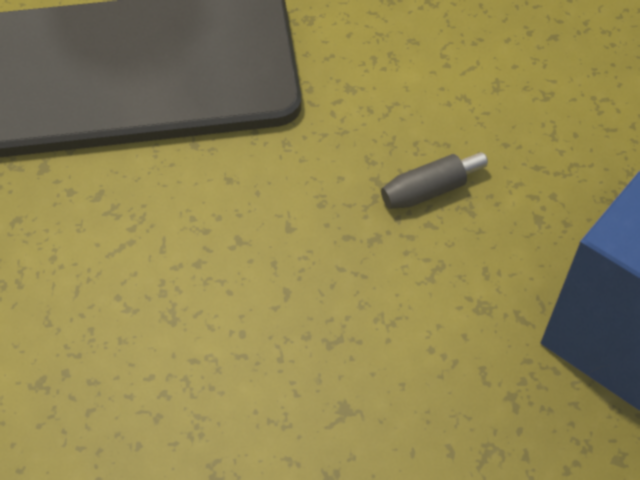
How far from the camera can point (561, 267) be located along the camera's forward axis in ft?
1.004

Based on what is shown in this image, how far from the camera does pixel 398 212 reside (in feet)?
1.048

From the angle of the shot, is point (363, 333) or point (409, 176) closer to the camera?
point (363, 333)

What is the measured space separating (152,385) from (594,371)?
13.5 cm

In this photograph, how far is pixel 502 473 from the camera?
267 mm

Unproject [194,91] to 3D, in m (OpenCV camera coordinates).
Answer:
(-0.047, -0.055, 0.342)

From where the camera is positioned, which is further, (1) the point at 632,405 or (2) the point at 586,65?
(2) the point at 586,65

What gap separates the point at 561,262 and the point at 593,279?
5.9 cm

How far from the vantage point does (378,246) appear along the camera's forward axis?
12.27 inches

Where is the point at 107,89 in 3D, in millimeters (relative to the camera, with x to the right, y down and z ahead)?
(-79, -56, 343)

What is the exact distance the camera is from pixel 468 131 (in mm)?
340

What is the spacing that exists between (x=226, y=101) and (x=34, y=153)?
7.2cm

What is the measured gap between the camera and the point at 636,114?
0.343 meters

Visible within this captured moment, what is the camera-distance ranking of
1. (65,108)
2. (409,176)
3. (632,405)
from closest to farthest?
1. (632,405)
2. (409,176)
3. (65,108)

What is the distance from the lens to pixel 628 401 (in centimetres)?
27.7

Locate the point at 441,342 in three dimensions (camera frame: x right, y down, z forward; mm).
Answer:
(38, 32, 291)

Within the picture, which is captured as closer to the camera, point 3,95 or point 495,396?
point 495,396

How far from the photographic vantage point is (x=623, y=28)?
0.369 meters

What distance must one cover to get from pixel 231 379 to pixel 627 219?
0.126m

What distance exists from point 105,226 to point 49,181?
3.0cm

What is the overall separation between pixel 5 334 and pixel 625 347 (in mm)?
190

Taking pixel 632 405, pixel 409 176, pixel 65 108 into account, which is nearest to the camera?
pixel 632 405

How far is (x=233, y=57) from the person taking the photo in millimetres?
351
